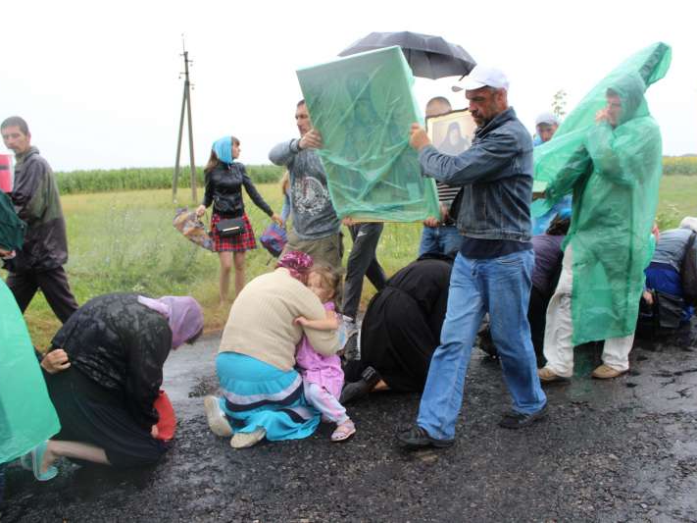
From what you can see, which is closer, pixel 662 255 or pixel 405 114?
pixel 405 114

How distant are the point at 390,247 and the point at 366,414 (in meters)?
6.01

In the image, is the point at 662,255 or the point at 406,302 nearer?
the point at 406,302

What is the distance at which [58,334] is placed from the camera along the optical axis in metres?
3.53

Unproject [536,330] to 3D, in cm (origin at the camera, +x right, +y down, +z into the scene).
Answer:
(150, 55, 523)

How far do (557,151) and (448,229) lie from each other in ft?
3.21

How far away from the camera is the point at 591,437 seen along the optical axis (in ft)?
12.5

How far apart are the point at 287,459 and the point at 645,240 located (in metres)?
2.96

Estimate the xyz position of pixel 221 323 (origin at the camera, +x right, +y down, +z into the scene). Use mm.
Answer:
(-1289, 625, 6626)

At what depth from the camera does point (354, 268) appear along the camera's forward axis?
222 inches

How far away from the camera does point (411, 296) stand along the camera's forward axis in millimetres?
4557

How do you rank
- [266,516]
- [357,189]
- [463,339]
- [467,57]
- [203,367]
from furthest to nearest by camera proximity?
[467,57] → [203,367] → [357,189] → [463,339] → [266,516]

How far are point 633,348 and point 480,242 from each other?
105 inches

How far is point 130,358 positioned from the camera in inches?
136

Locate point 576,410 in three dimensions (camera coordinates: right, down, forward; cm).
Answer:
(147, 96, 422)

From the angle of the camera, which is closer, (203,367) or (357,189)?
(357,189)

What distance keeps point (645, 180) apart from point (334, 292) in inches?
92.3

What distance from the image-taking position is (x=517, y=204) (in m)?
3.68

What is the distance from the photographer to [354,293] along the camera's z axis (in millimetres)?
5743

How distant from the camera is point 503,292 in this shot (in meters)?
3.69

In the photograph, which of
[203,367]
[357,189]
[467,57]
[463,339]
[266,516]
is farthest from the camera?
[467,57]

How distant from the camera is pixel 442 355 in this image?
12.3 feet

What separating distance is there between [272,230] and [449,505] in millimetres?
3786
